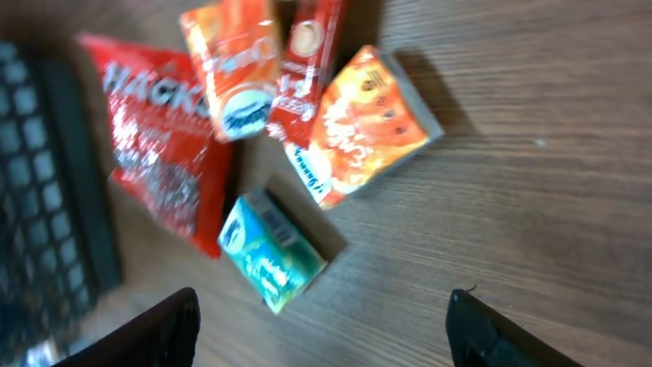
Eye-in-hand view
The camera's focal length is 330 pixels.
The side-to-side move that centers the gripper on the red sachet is 1 centimeter left.
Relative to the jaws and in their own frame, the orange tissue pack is 2 centimeters right, 3 centimeters up and 7 centimeters forward.
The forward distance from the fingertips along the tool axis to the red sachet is 10 centimeters.
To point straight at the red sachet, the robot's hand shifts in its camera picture up.
